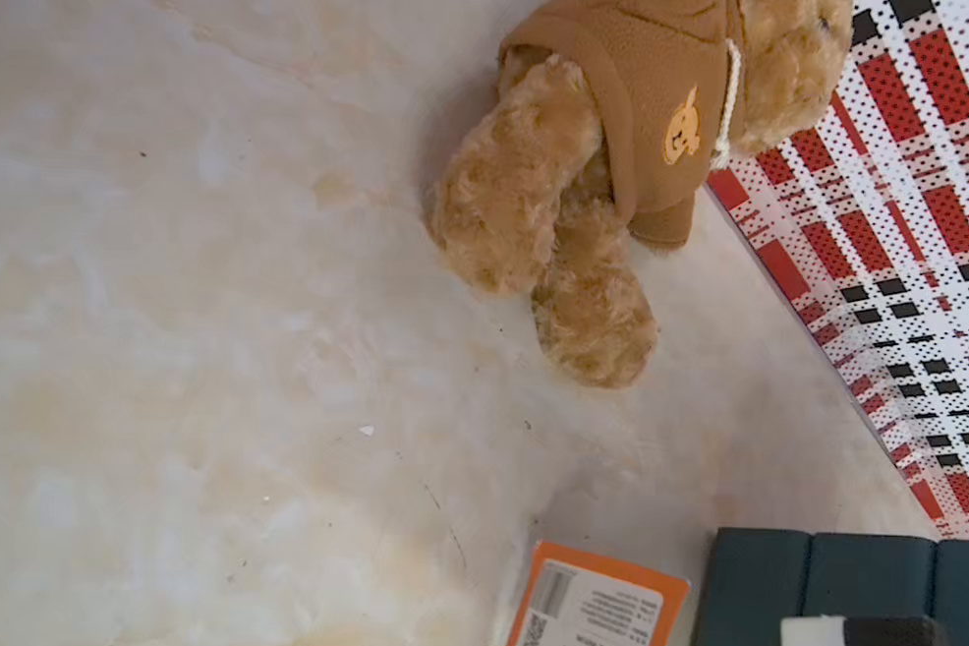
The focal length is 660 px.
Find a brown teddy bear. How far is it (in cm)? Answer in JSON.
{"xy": [671, 67], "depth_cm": 34.5}
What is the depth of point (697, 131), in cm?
38.2
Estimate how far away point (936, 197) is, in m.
0.507
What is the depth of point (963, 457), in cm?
71.3
